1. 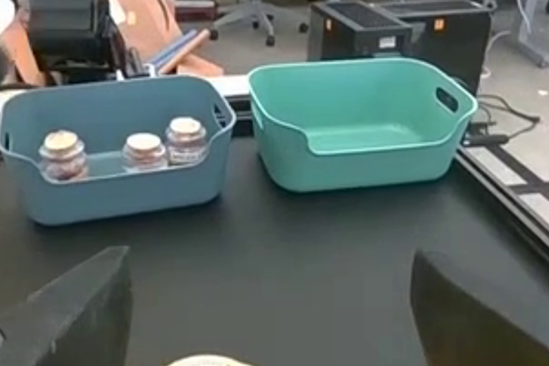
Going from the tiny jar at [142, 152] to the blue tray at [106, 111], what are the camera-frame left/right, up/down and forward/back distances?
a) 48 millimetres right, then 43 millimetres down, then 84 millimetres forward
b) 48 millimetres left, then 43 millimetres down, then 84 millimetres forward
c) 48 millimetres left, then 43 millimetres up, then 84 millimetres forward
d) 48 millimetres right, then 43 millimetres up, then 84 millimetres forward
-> c)
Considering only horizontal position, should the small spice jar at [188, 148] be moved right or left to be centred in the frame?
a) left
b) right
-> b)
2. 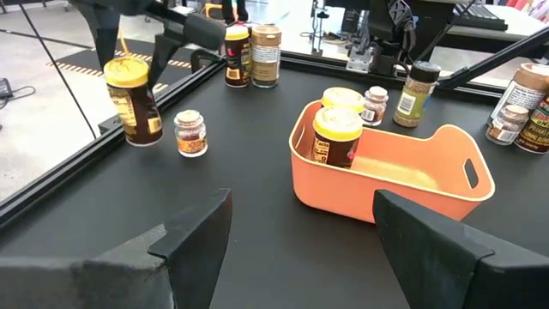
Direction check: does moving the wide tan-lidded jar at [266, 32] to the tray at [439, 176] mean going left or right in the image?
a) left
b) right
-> b)
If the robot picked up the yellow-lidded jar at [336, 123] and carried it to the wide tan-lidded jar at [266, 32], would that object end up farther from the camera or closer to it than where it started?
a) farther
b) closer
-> a)
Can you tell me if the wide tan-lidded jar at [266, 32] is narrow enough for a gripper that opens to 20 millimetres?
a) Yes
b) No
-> b)
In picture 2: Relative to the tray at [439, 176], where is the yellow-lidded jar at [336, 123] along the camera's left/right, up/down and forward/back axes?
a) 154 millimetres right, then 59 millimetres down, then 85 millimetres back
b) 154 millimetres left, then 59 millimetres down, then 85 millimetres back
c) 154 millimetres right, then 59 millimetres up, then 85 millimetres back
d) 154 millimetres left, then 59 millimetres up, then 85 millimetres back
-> d)
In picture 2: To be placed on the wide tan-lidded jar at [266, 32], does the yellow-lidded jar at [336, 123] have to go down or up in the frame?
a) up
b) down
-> a)
